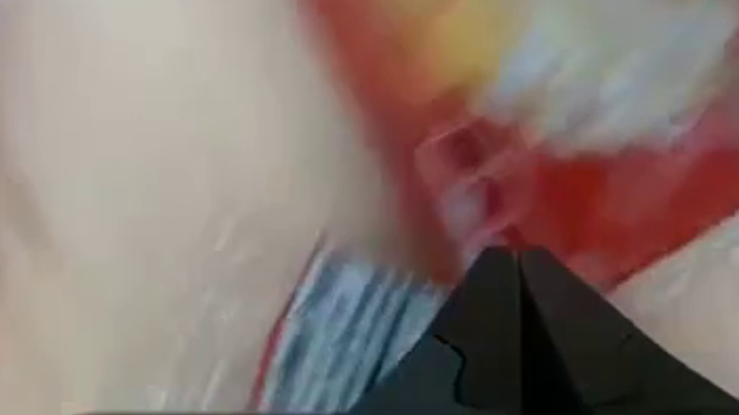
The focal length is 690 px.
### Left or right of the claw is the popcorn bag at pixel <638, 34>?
Relative to the end effector, the popcorn bag at pixel <638, 34> falls on the right.

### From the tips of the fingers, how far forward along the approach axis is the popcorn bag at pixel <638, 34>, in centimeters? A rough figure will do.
The axial distance from the jaws to the popcorn bag at pixel <638, 34> is 3 cm.

